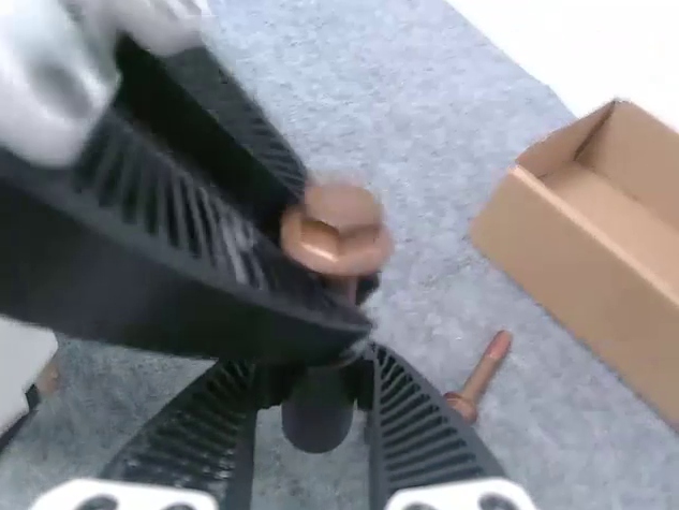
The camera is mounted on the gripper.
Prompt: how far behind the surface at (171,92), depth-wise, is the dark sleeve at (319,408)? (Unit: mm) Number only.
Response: 29

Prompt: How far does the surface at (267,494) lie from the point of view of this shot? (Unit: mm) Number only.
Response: 217

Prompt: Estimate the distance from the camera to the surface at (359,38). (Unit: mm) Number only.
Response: 486

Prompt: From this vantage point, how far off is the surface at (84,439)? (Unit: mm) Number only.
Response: 212

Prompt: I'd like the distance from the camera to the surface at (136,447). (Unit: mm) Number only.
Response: 83

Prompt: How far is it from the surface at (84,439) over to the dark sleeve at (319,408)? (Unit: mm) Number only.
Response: 145

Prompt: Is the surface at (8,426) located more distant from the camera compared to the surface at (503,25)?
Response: No.

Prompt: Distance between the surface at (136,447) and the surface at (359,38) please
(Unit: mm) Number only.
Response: 477

